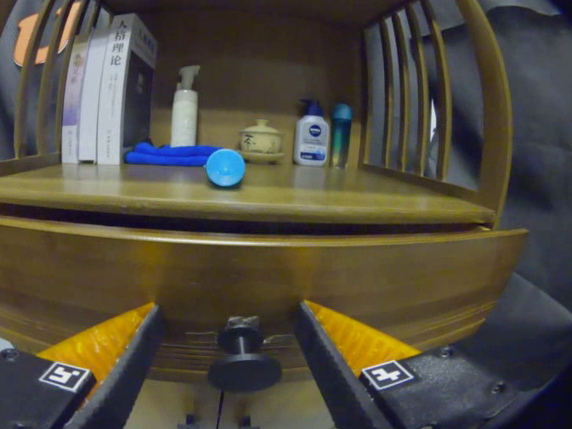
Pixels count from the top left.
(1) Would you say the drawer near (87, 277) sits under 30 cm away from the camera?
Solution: Yes.
